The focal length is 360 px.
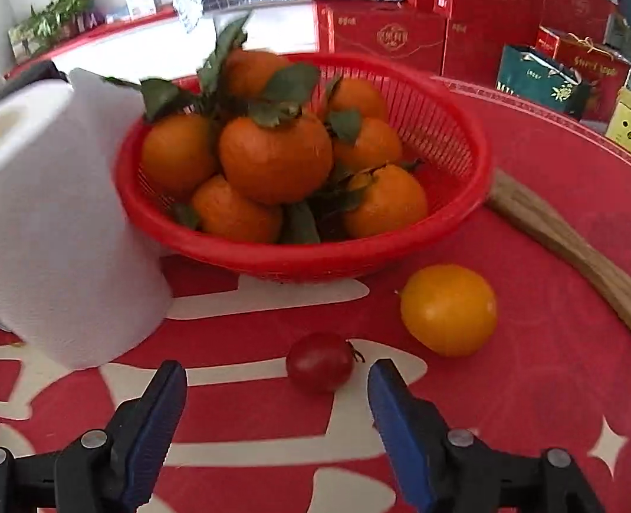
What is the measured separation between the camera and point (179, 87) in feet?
0.423

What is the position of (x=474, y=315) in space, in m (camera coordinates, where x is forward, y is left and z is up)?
(0.117, -0.056, -0.020)

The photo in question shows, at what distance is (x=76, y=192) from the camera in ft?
0.296

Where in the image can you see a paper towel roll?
(32, 233)

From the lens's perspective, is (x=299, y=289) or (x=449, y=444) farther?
(x=299, y=289)

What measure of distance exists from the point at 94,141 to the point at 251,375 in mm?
103

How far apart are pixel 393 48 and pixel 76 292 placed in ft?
4.178

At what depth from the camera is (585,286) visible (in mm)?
154

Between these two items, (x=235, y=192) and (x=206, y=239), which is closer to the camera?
(x=206, y=239)

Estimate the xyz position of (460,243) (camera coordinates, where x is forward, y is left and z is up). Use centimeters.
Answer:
(17.2, -7.3, 0.7)

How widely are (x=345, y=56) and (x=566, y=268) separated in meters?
0.176

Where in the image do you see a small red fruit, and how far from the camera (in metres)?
[321,370], 0.117 metres

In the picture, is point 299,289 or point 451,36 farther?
point 451,36

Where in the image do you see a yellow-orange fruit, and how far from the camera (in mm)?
[449,309], 117 mm

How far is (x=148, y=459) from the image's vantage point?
0.231 ft

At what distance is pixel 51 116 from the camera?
76mm

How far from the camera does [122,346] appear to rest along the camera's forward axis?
13.2 centimetres

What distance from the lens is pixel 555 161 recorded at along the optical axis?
22.2 centimetres

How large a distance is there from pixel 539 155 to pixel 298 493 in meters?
0.260

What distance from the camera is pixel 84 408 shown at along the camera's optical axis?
0.119 meters
